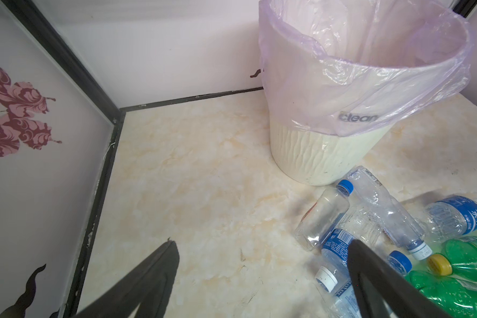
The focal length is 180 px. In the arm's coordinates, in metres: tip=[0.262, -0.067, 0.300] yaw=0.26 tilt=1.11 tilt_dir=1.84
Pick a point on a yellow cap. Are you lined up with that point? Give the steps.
Yellow cap: pixel (439, 265)
Going straight down, the gripper lands at: (263, 282)
Gap right in the picture ≈ 0.305 m
Gap up in the picture ≈ 0.017 m
Picture right, in the arm's axes = (cos(yaw), sin(yaw)) = (cos(0.26), sin(0.26)) = (0.966, 0.257)
Picture up, in the arm's axes = (-sin(yaw), cos(yaw)) = (-0.257, 0.966)
Move = gap right · picture right + gap up · picture up = 0.305 · (0.966, 0.257) + 0.017 · (-0.257, 0.966) = (0.290, 0.095) m
Target = tip + move = (0.262, -0.067) + (0.290, 0.095) = (0.552, 0.028) m
Length of the move = √(0.290² + 0.095²) = 0.305 m
Lined up (within 0.02 m)? 0.305 ≥ 0.02, so no
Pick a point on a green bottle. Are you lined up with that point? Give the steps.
Green bottle: pixel (475, 255)
Going straight down, the gripper lands at: (263, 282)
Gap right in the picture ≈ 0.361 m
Gap up in the picture ≈ 0.027 m
Picture right, in the arm's axes = (cos(yaw), sin(yaw)) = (cos(0.26), sin(0.26)) = (0.966, 0.257)
Picture up, in the arm's axes = (-sin(yaw), cos(yaw)) = (-0.257, 0.966)
Move = gap right · picture right + gap up · picture up = 0.361 · (0.966, 0.257) + 0.027 · (-0.257, 0.966) = (0.342, 0.119) m
Target = tip + move = (0.262, -0.067) + (0.342, 0.119) = (0.604, 0.052) m
Length of the move = √(0.342² + 0.119²) = 0.362 m
Lined up (within 0.02 m)? 0.362 ≥ 0.02, so no
